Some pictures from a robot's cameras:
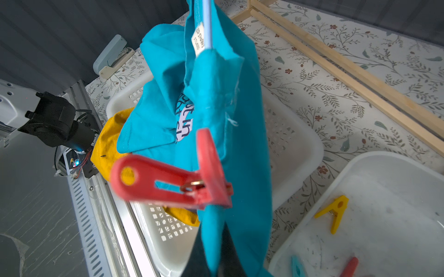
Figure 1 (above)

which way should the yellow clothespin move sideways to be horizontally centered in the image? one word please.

left

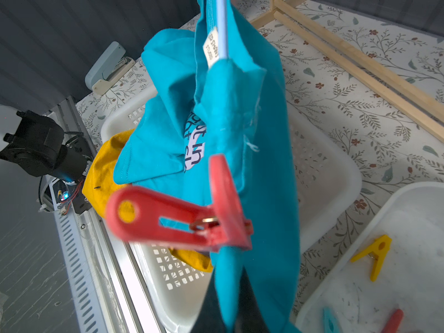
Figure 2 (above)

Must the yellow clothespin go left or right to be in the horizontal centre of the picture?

left

